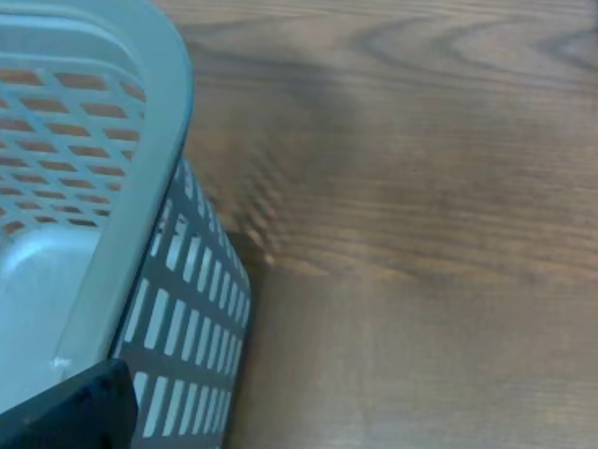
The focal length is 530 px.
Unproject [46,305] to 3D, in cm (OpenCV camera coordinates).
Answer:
(-21.1, 6.8, 48.6)

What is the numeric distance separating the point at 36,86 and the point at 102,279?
156 millimetres

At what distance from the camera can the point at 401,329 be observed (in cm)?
43.2

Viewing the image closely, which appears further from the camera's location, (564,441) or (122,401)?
(564,441)

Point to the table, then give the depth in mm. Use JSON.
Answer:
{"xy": [475, 221], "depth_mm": 452}

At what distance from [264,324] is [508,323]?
0.203 meters

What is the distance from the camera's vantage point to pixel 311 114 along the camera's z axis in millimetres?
527

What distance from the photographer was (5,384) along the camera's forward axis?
1.534ft

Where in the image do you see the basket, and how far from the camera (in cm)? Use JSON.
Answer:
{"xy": [188, 326], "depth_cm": 30.1}

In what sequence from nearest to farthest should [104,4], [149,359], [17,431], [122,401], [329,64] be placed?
[17,431] → [122,401] → [104,4] → [149,359] → [329,64]

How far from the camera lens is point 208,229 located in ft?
1.010

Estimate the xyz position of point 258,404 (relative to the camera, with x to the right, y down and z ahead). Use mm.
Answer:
(-30, 144, 437)

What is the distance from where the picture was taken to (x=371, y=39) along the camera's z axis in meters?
0.546

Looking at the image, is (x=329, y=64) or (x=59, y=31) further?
(x=329, y=64)

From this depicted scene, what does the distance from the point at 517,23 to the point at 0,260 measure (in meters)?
0.540

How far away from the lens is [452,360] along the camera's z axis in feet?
1.358

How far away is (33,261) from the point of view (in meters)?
0.502

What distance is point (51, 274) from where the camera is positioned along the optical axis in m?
0.495

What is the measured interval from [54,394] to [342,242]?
393mm
